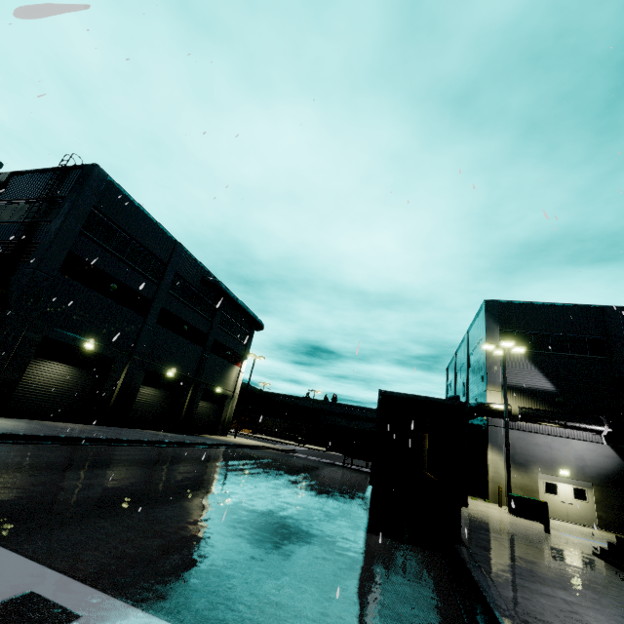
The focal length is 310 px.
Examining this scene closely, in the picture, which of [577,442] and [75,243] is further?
[577,442]

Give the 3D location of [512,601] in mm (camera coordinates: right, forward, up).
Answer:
(3457, 5383, -4988)

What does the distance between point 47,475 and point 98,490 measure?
1761 mm

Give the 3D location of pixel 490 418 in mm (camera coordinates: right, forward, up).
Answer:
(12938, 22562, -7721)

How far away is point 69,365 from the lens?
1914cm

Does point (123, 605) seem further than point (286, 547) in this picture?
No

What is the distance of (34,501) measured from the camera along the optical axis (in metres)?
6.37

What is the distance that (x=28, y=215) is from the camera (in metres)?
19.5

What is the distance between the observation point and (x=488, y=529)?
1132 cm

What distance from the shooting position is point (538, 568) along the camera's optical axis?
7629 millimetres

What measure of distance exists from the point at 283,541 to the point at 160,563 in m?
2.87

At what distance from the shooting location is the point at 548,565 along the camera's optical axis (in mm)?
8156

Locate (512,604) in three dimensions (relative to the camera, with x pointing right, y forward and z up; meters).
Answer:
(3.35, 5.22, -4.90)

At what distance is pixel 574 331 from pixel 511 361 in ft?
16.9

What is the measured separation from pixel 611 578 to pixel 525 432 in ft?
51.5

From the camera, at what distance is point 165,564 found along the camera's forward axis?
489cm

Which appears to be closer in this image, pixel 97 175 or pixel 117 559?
pixel 117 559

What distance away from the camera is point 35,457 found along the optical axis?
9984mm

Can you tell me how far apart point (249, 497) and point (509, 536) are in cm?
909

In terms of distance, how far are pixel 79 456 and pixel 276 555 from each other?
9477 millimetres

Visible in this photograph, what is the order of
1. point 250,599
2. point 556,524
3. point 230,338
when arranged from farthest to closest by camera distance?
point 230,338, point 556,524, point 250,599

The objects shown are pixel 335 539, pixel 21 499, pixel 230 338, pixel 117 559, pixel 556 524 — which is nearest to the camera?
pixel 117 559

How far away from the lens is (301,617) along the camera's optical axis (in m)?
4.18
